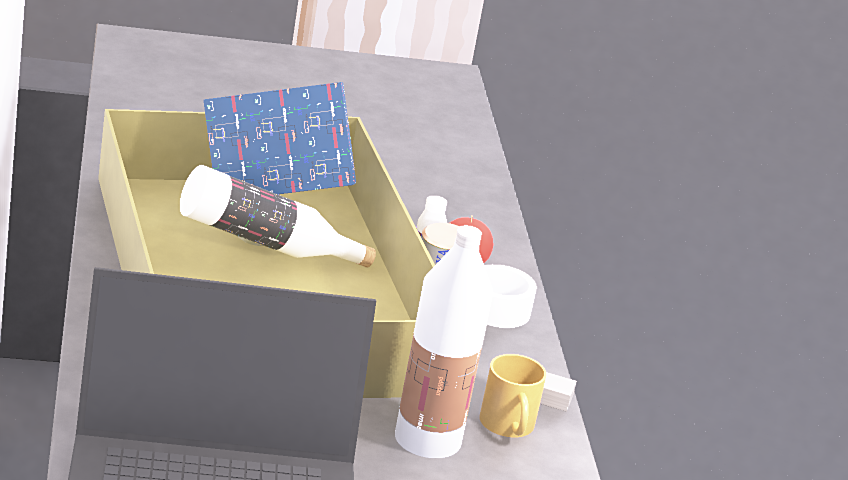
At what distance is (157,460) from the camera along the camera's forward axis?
94.64 inches

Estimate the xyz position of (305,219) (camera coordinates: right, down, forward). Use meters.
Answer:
(-0.170, -0.029, 2.823)

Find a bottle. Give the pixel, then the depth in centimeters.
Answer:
(265, 218), 278.9 centimeters

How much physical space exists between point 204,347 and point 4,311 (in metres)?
1.850

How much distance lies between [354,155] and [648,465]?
1449 mm

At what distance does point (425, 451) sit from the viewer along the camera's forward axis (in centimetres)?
252.0

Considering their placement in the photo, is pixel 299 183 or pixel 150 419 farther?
pixel 299 183

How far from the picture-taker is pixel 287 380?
243.4cm

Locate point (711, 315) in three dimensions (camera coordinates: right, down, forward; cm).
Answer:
(71.6, 18.8, 489.0)

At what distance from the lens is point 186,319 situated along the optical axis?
240.5 centimetres

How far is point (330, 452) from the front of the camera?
8.071 ft

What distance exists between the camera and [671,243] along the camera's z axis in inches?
204.43

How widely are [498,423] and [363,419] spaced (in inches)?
7.01

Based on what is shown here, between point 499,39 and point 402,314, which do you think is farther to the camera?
point 499,39

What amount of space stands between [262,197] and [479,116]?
2.480 feet

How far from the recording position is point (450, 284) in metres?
2.414

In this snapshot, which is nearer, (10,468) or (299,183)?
(299,183)

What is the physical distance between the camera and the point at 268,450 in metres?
2.452
